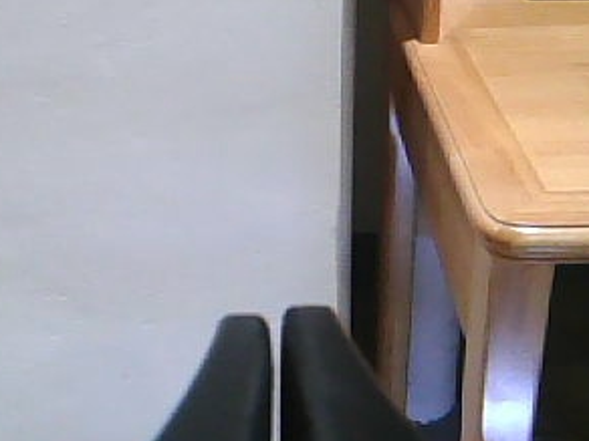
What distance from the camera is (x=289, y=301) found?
0.93 meters

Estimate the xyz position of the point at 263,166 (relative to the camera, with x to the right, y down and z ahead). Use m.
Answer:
(-0.026, -0.047, 0.861)

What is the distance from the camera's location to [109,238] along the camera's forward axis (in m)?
0.90

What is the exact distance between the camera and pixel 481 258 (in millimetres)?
605

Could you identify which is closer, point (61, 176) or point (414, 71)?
point (414, 71)

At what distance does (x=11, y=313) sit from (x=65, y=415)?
0.13 metres

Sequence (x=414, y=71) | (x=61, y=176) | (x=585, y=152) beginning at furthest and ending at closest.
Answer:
(x=61, y=176) > (x=414, y=71) > (x=585, y=152)

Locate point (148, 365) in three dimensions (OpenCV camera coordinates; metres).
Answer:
(-0.139, 0.138, 0.968)

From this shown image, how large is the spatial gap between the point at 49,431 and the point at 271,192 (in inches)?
13.66

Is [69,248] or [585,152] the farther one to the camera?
[69,248]

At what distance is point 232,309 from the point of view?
0.94 m

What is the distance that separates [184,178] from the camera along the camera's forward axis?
0.87 meters

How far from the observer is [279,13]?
791 millimetres

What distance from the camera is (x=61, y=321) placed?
939mm

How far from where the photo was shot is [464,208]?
1.996 ft

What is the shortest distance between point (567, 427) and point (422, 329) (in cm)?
38.4

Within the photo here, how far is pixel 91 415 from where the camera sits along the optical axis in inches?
39.27

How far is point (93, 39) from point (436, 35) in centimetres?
28.1

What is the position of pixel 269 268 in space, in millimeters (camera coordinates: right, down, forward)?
(-22, 44, 915)

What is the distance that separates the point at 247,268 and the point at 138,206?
0.12 meters

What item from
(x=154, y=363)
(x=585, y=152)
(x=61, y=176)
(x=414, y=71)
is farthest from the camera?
(x=154, y=363)

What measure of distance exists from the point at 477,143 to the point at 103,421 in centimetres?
52.5

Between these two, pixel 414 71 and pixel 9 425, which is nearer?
pixel 414 71
